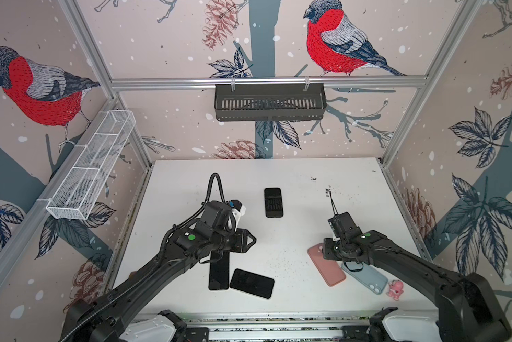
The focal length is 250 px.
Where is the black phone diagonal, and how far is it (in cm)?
(274, 208), 105.3 cm
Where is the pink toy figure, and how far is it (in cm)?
(395, 291), 81.5 cm
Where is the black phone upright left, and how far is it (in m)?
(219, 274), 0.878 m
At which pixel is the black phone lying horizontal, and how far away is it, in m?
(251, 286), 0.832 m
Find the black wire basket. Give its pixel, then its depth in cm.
(234, 102), 95.6 cm
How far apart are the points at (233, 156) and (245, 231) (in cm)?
63.4
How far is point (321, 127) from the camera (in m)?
1.141
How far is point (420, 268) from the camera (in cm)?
50.0
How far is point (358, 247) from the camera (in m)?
0.629
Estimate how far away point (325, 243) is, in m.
0.801
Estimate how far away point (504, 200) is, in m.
0.656
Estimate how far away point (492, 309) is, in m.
0.430
